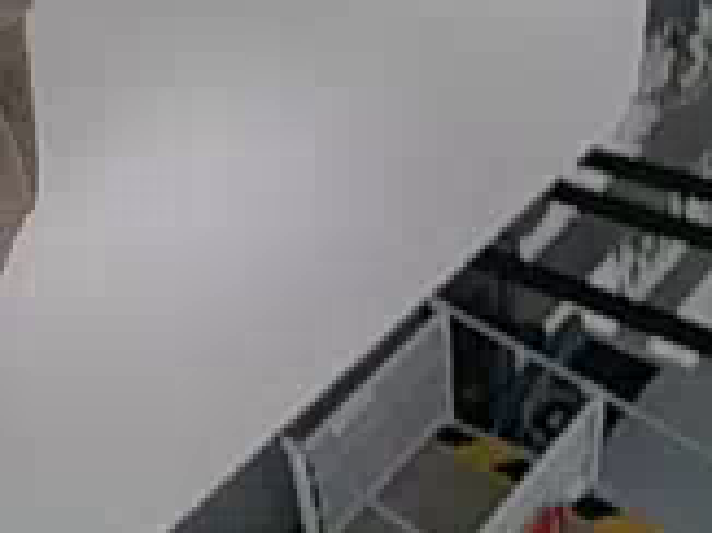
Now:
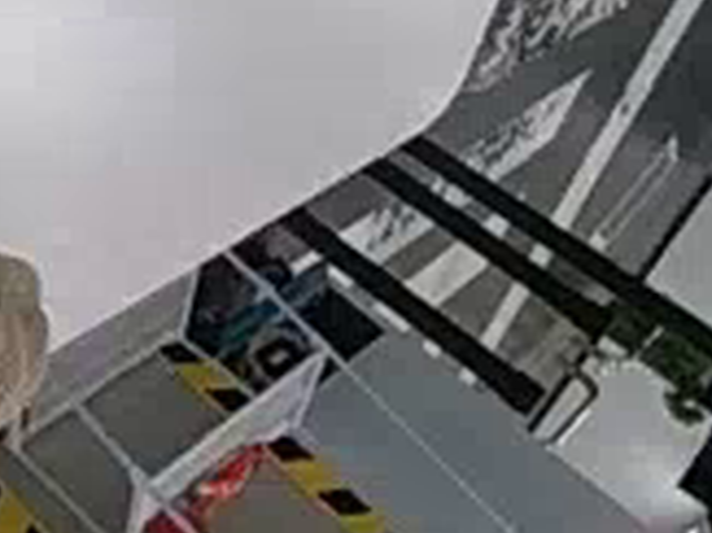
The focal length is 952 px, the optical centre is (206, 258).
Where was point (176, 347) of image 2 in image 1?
[450, 431]
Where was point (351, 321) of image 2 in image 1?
[627, 367]
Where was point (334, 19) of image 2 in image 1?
[500, 47]
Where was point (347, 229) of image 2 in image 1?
[592, 273]
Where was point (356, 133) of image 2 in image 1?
[550, 140]
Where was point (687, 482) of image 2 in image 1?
out of view
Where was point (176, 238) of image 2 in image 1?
[418, 259]
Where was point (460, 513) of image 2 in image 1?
out of view
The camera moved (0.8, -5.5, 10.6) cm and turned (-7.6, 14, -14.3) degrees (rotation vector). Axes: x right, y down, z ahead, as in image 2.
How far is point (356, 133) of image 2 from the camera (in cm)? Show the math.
Match in image 1: (550, 140)
Lens distortion: small
Corrected for the turn = (550, 140) rotated by (7.6, -14, 14.3) degrees = (343, 78)
Shift in y = 78 - 133 = -55 px
Pixels from centre = 78 - 258 = -180 px
Depth = (focal length * move down - pixels from centre * move ahead) / shift = (952 * (-5.5) - (-180) * 10.6) / (-55) = (-5236 - (-1908)) / (-55) = -3328 / (-55) = 60.5 cm
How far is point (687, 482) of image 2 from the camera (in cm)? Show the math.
Match in image 1: out of view, so can't triangulate
Depth ≈ 174.3 cm
